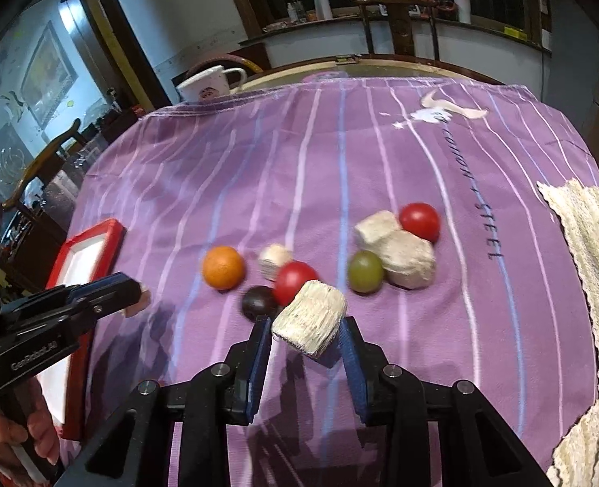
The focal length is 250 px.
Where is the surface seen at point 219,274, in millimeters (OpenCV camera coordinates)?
(-60, 23, 177)

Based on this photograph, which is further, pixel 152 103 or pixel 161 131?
pixel 152 103

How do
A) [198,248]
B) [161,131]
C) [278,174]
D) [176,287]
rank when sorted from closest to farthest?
[176,287]
[198,248]
[278,174]
[161,131]

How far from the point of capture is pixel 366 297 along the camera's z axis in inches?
6.25

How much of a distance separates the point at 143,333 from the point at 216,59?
5.800 feet

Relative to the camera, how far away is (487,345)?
0.376ft

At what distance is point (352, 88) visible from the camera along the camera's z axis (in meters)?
0.367

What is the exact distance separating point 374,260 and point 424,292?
0.042 metres

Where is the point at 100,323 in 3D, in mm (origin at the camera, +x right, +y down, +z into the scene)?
(-232, 88, 208)

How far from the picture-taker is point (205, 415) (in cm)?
5.2

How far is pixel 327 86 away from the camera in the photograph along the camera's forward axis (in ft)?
1.271

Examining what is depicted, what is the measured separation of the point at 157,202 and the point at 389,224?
295 millimetres

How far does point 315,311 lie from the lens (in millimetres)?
115

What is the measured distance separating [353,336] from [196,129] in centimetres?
48.4

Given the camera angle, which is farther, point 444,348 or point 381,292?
point 381,292

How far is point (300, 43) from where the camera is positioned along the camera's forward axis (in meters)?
1.134

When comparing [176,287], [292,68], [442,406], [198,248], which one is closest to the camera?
[442,406]

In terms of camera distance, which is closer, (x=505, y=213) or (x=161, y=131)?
(x=505, y=213)

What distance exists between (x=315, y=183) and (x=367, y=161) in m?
0.061

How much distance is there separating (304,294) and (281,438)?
0.301 ft

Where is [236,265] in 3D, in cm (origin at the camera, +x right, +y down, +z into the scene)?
(-4.7, 1.6, 18.2)

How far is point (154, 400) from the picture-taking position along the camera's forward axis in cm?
5.4

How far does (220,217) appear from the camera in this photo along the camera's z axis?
0.795ft
